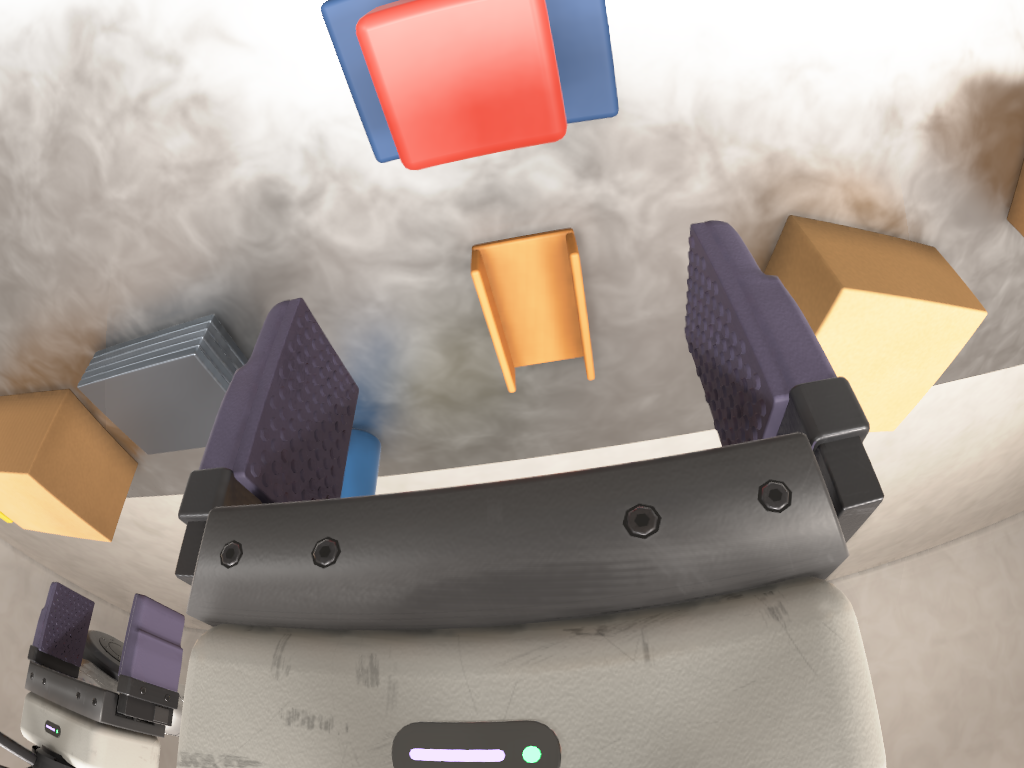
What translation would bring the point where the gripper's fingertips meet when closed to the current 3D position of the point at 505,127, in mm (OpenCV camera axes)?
(-1, -110, 107)

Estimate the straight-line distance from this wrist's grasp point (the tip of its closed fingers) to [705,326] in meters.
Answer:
0.05

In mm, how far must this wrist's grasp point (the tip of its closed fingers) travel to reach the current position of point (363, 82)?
268

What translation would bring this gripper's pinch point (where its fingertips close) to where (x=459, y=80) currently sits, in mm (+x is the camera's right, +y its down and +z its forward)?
(-23, -126, 86)

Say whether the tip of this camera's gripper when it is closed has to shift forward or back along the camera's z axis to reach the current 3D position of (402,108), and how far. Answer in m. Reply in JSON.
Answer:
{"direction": "forward", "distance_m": 0.095}

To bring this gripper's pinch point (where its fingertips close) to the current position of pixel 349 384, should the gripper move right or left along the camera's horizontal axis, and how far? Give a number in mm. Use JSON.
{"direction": "left", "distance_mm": 44}

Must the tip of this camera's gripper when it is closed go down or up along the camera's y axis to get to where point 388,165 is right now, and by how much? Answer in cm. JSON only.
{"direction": "up", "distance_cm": 15.6}

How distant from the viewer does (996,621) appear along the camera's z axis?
3542 mm

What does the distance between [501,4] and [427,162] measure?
9.1 cm

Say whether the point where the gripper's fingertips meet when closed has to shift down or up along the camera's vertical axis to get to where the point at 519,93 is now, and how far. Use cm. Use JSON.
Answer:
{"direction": "up", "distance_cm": 12.2}

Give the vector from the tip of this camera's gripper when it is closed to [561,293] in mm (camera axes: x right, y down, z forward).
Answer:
(49, -67, 348)

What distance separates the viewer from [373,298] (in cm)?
48.3

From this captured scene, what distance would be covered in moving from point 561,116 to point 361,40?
0.10 m

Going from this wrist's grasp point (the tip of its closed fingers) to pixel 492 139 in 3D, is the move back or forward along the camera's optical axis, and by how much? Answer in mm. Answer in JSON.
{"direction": "forward", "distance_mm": 112}

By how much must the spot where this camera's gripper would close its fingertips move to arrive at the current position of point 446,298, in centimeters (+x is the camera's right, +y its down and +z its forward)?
(-6.0, -6.4, 35.8)

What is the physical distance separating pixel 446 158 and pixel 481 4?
83 millimetres

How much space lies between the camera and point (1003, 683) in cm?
308.6

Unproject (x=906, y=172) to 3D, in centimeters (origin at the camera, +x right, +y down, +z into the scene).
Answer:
(38.0, -20.4, 36.8)

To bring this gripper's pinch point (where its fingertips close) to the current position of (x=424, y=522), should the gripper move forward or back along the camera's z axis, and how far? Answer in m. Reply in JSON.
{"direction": "back", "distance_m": 0.063}

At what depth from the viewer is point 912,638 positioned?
3843 mm
